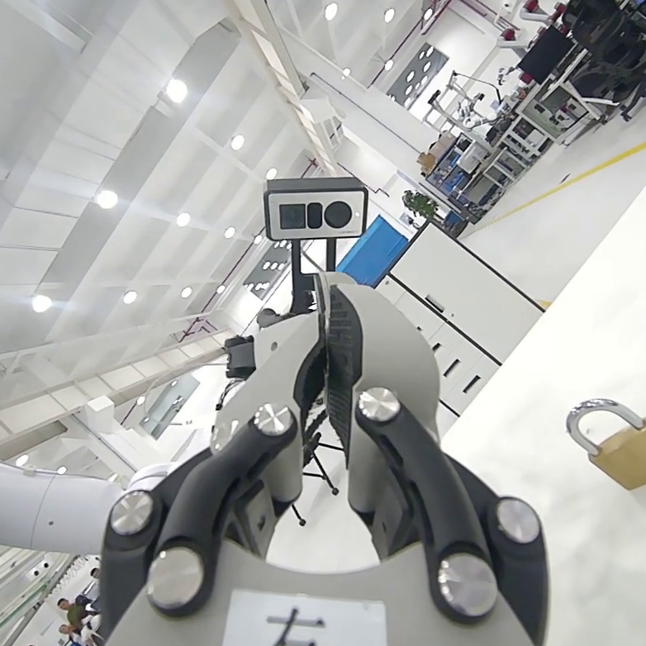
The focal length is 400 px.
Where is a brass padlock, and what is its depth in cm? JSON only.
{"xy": [634, 441], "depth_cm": 22.1}
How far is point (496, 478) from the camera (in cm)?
36.8
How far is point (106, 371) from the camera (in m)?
5.587
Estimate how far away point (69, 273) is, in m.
3.983
